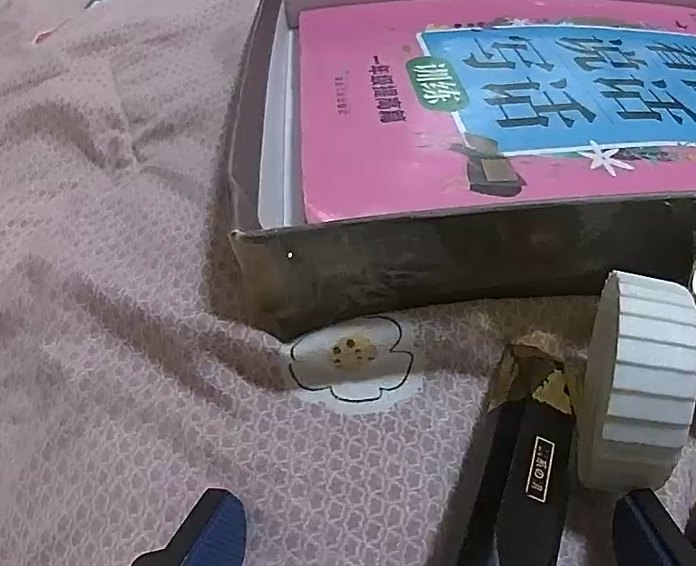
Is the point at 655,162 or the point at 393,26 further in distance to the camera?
the point at 393,26

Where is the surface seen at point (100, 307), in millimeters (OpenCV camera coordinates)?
(-68, 5, 143)

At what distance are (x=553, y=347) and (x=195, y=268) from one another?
103mm

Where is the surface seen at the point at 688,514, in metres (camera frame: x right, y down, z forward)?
(0.079, 0.054, 0.105)

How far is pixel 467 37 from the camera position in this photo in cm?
25.1

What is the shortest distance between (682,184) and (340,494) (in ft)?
0.496

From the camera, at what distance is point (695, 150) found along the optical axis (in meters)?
0.178

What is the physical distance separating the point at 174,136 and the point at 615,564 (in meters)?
0.216

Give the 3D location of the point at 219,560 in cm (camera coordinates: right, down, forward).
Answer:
(-2.7, 5.3, 9.8)

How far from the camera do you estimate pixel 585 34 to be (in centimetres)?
24.9

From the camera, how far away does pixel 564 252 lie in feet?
0.433

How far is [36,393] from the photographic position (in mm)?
135

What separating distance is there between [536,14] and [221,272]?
22.7 centimetres

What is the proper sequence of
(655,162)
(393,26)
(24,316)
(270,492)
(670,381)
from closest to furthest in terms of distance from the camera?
(670,381)
(270,492)
(24,316)
(655,162)
(393,26)

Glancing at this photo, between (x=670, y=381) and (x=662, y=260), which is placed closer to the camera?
(x=670, y=381)

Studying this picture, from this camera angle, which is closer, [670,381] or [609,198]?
[670,381]

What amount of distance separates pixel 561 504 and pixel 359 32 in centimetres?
24.2

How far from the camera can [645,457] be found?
0.093 metres

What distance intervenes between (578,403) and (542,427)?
15 mm

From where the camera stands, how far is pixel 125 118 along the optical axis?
23.7 cm

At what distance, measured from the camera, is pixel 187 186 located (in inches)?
7.49

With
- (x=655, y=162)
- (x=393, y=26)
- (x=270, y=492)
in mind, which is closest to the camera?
(x=270, y=492)

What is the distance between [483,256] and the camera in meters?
0.132
